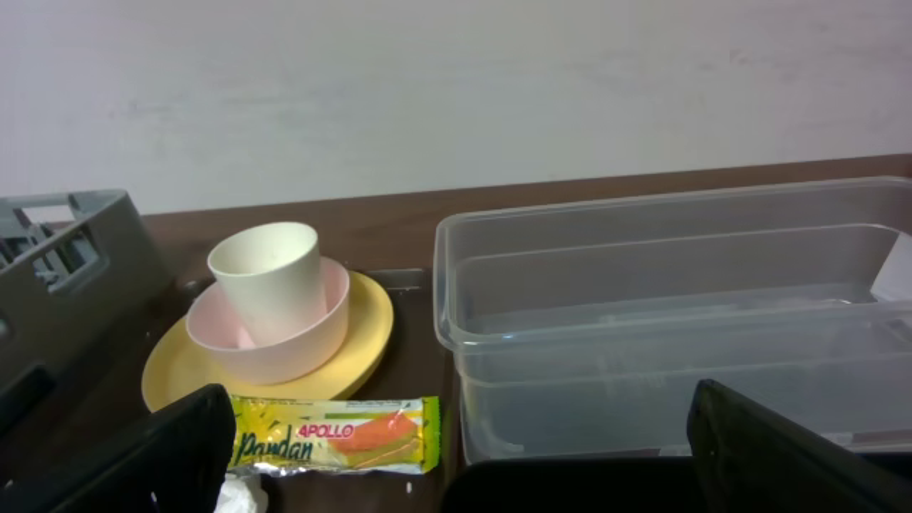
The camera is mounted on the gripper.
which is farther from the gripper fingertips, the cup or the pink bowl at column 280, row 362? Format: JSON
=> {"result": "cup"}
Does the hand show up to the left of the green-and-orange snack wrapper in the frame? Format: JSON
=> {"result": false}
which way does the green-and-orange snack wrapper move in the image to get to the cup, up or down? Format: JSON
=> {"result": "up"}
